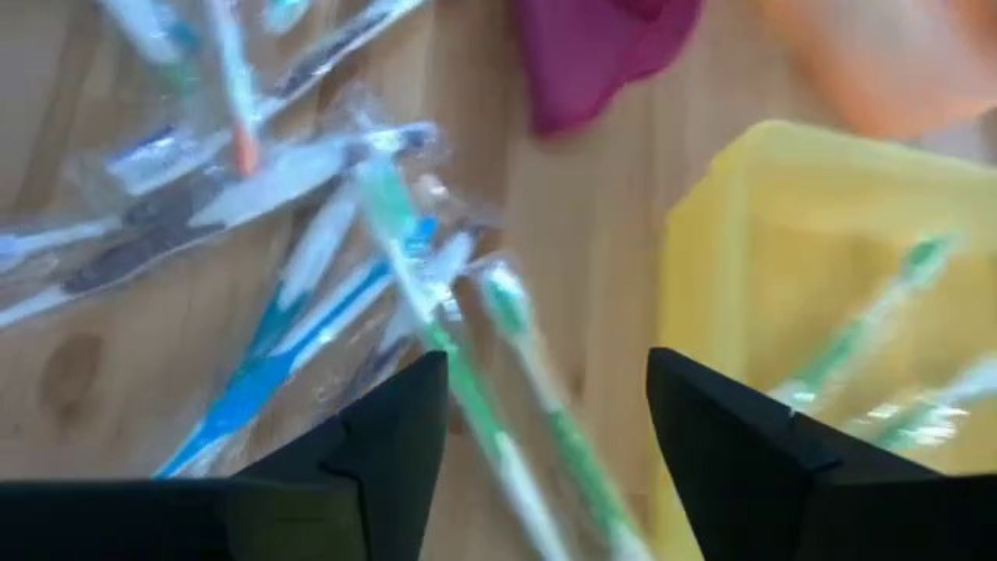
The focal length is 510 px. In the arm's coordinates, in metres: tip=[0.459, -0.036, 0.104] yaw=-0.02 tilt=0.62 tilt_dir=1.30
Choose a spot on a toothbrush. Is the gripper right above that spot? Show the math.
Toothbrush: pixel (503, 293)
Spot straight below the gripper: (489, 382)
Error right in the picture ≈ 0.003 m
Error up in the picture ≈ 0.035 m
Picture right, in the arm's axes = (cos(yaw), sin(yaw)) = (cos(-0.02), sin(-0.02)) = (1.000, -0.020)
Picture up, in the arm's axes = (-sin(yaw), cos(yaw)) = (0.020, 1.000)
Move = error right × picture right + error up × picture up = 0.003 × (1.000, -0.020) + 0.035 × (0.020, 1.000) = (0.004, 0.035) m
New position = tip + move = (0.459, -0.036) + (0.004, 0.035) = (0.463, -0.001) m
Distance to move = √(0.004² + 0.035²) = 0.035 m
Lined up (within 0.02 m)? 0.035 ≥ 0.02, so no
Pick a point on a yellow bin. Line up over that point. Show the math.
Yellow bin: pixel (812, 208)
Spot straight below the gripper: (489, 382)
Error right in the picture ≈ 0.152 m
Error up in the picture ≈ 0.083 m
Picture right, in the arm's axes = (cos(yaw), sin(yaw)) = (cos(-0.02), sin(-0.02)) = (1.000, -0.020)
Picture up, in the arm's axes = (-sin(yaw), cos(yaw)) = (0.020, 1.000)
Move = error right × picture right + error up × picture up = 0.152 × (1.000, -0.020) + 0.083 × (0.020, 1.000) = (0.154, 0.080) m
New position = tip + move = (0.459, -0.036) + (0.154, 0.080) = (0.613, 0.044) m
Distance to move = √(0.154² + 0.080²) = 0.174 m
Lined up before moving (within 0.02 m)? 0.174 ≥ 0.02, so no
